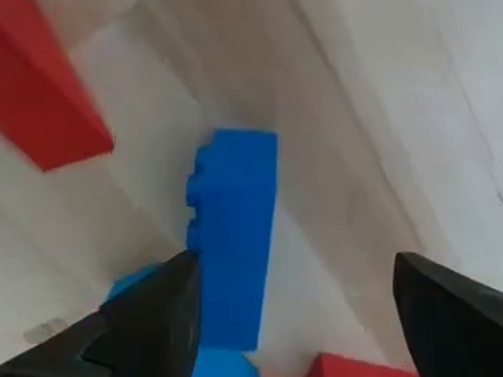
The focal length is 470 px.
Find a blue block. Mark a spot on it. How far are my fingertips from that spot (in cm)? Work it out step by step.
Where the fingertips would meet: at (303, 272), depth ≈ 10.9 cm
Blue block: at (231, 188), depth ≈ 12.5 cm
Ahead = object depth − fingertip depth = 12.5 − 10.9 = 1.6 cm
Right of the fingertips ≈ -1.8 cm
Down from the fingertips ≈ -2.0 cm
Distance = √(ahead² + right² + down²) = √(1.6² + (-1.8)² + (-2.0)²) = 3.1 cm
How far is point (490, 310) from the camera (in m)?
0.075
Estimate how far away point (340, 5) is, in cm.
12.7
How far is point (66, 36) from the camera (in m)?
0.133
